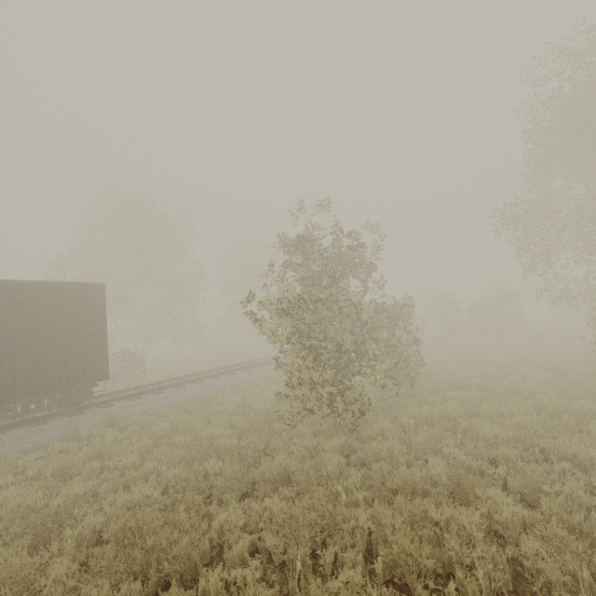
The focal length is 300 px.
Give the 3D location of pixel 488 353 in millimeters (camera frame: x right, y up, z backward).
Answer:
(11623, -3382, -18188)

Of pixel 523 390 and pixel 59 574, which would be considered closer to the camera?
pixel 59 574

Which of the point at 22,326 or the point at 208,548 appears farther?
the point at 22,326

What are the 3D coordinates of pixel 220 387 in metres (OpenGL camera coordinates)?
(-3.73, -4.31, -14.30)

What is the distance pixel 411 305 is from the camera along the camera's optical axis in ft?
39.7

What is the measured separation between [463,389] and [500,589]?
7891mm

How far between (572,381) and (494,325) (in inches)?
691

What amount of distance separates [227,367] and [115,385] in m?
7.01

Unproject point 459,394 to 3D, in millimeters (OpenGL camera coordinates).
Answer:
(5481, -3270, -10109)

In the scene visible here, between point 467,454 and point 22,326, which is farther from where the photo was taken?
point 22,326

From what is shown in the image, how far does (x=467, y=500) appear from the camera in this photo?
16.7ft

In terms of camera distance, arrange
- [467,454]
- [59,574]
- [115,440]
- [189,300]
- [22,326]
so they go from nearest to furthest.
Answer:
[59,574]
[467,454]
[115,440]
[22,326]
[189,300]

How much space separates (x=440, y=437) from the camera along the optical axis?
6.80 m

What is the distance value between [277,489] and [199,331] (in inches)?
1115

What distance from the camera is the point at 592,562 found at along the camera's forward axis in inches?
143

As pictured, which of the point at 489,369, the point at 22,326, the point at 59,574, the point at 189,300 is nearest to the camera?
the point at 59,574

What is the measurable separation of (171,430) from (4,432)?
18.0 feet

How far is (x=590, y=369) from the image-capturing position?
12141 millimetres

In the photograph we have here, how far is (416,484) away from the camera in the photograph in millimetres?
5320

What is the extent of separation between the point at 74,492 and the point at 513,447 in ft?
30.4

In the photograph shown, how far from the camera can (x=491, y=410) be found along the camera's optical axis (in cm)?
898

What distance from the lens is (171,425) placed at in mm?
10742
